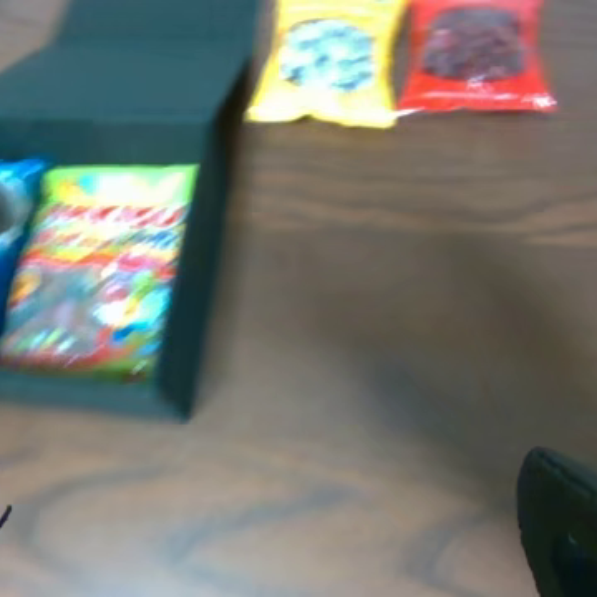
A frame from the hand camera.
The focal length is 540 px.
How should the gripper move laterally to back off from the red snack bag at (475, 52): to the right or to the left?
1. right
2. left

2

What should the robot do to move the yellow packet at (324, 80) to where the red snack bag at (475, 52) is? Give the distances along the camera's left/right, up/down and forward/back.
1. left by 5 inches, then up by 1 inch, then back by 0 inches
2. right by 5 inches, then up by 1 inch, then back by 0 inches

2

